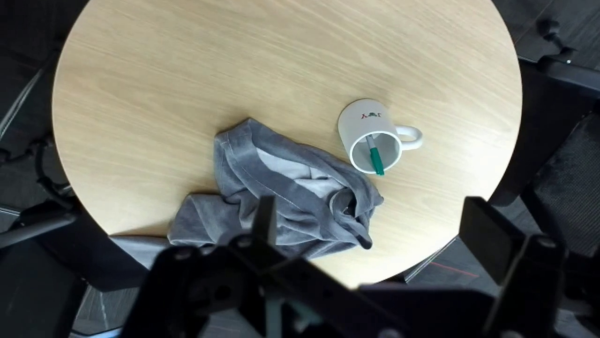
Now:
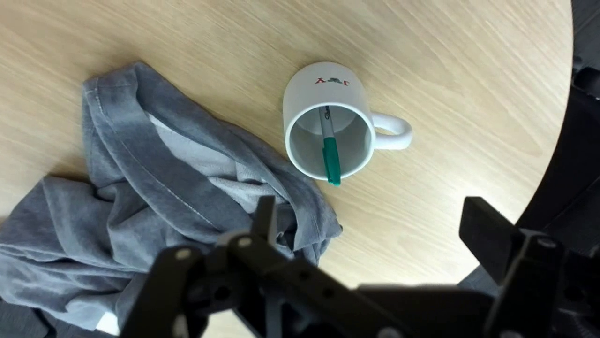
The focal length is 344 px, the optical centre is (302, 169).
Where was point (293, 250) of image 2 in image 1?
[355, 217]
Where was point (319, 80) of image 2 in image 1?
[363, 115]
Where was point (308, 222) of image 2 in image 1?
[361, 198]
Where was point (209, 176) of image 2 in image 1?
[294, 179]
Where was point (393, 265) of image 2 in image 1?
[421, 218]
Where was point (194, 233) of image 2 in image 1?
[292, 216]
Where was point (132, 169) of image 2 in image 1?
[251, 183]
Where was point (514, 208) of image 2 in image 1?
[500, 167]
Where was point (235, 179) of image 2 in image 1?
[310, 178]
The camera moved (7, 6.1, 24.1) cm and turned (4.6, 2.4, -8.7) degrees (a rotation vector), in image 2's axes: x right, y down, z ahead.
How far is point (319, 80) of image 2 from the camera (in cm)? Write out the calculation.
In image 1: (363, 115)
Lens distortion: small
With the camera's turn undone = (363, 115) rotated by (-4.6, -2.4, 8.7) degrees = (353, 152)
Parallax in y = 152 - 80 = 72 px
Pixels from centre = 152 - 169 = -17 px
Depth = (focal length * move down - pixels from centre * move ahead) / parallax = (344 * 6.1 - (-17) * 24.1) / 72 = (2098.4 - (-409.7)) / 72 = 2508.1 / 72 = 34.8 cm
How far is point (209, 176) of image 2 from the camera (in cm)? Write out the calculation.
In image 1: (294, 179)
Lens distortion: small
With the camera's turn undone = (294, 179) rotated by (-4.6, -2.4, 8.7) degrees = (276, 204)
Parallax in x = 276 - 209 = 67 px
Pixels from centre = 276 - 302 = -26 px
Depth = (focal length * move right - pixels from centre * move ahead) / parallax = (344 * 7 - (-26) * 24.1) / 67 = (2408 - (-626.6)) / 67 = 3034.6 / 67 = 45.3 cm
